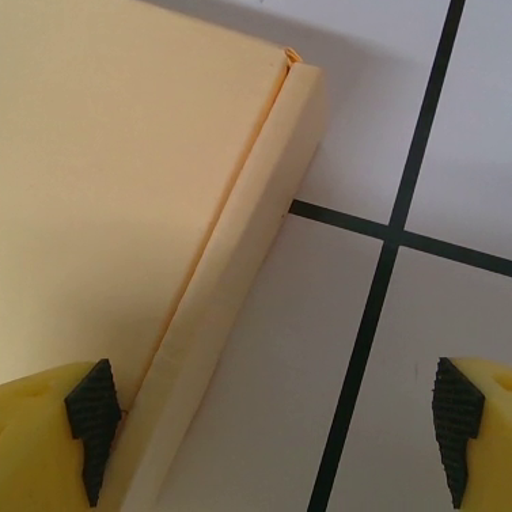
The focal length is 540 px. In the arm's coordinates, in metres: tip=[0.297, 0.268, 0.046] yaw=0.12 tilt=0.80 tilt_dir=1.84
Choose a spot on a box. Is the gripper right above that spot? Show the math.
Box: at (67, 159)
Spot straight below the gripper: (297, 385)
Offset right in the image ≈ -0.042 m
Offset up in the image ≈ 0.045 m
Image right, in the arm's axes = (cos(yaw), sin(yaw)) = (cos(0.12), sin(0.12)) = (0.993, 0.120)
Image up, in the arm's axes = (-sin(yaw), cos(yaw)) = (-0.120, 0.993)
Move = offset right × image right + offset up × image up = -0.042 × (0.993, 0.120) + 0.045 × (-0.120, 0.993) = (-0.047, 0.040) m
Target = tip + move = (0.297, 0.268) + (-0.047, 0.040) = (0.250, 0.308) m
Length of the move = √((-0.047)² + 0.040²) = 0.062 m
Lined up (within 0.02 m)? 0.062 ≥ 0.02, so no
